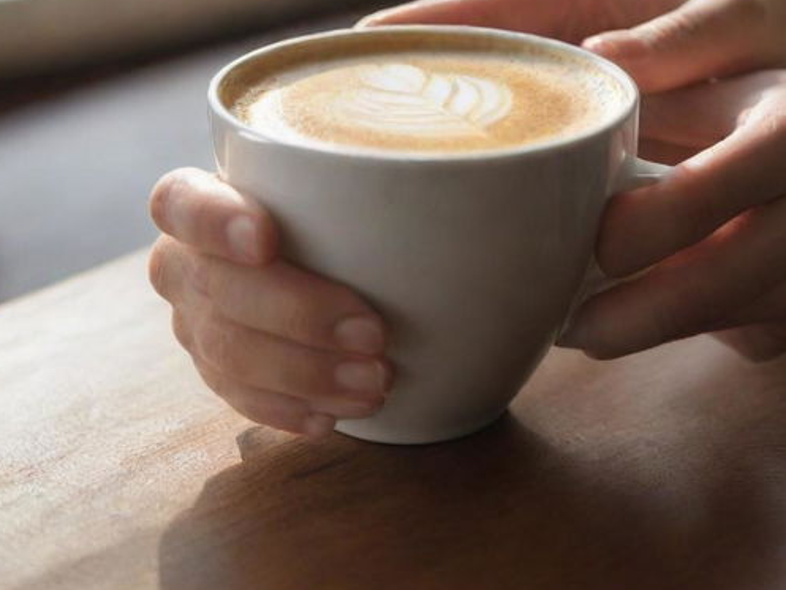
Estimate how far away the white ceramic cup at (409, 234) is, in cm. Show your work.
Edges: (216, 166), (665, 169)
Real size ≈ 14.4 cm
Size in the image = √((665 - 216)² + (169 - 166)²) = 449 px
Focal length ≈ 1370 px
Depth = focal length × real size / size in the image = 1370 × 14.4 / 449 = 43.9 cm
